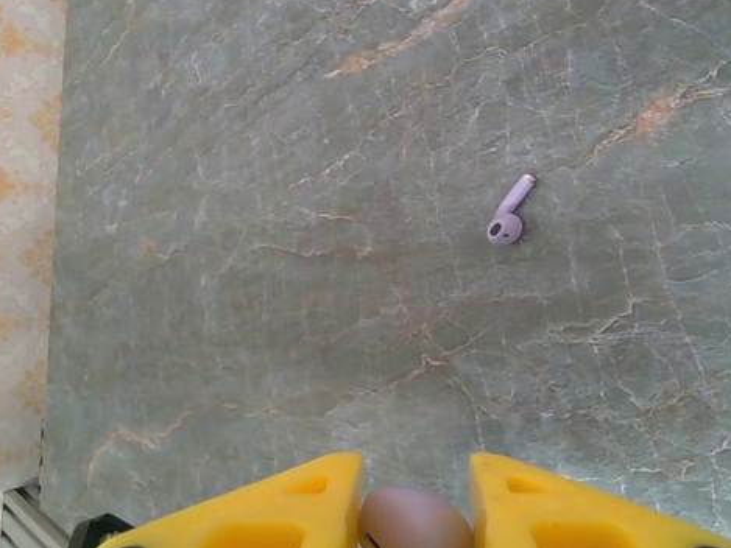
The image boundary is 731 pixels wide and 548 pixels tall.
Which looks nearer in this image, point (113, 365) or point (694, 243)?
point (694, 243)

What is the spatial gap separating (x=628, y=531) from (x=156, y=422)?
0.454 metres

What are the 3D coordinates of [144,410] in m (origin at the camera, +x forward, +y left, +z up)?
(0.486, 0.169, -0.104)

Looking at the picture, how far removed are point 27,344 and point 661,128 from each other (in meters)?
0.667

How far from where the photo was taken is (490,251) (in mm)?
273

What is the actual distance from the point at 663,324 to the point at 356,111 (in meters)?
0.191

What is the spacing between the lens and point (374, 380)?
32.2 centimetres

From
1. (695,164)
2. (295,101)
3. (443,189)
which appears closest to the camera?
(695,164)

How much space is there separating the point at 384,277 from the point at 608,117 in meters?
0.136

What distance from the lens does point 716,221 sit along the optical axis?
20.8 cm

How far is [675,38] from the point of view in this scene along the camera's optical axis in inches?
8.50

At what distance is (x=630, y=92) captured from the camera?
0.747 ft

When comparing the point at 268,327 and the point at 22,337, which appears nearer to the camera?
the point at 268,327

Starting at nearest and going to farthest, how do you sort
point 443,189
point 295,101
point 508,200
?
point 508,200 < point 443,189 < point 295,101

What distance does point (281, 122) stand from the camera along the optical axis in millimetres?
371

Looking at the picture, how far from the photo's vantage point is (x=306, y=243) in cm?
35.7

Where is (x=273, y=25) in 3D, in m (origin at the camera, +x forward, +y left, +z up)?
(0.374, 0.056, 0.153)

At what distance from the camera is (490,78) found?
0.889 feet

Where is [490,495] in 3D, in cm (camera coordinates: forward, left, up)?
(7.6, -1.6, -2.8)

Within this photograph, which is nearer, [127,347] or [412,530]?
[412,530]

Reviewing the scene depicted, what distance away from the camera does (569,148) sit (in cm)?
24.6

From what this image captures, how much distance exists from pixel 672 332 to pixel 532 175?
0.087 m

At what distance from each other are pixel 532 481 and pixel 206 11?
422 millimetres
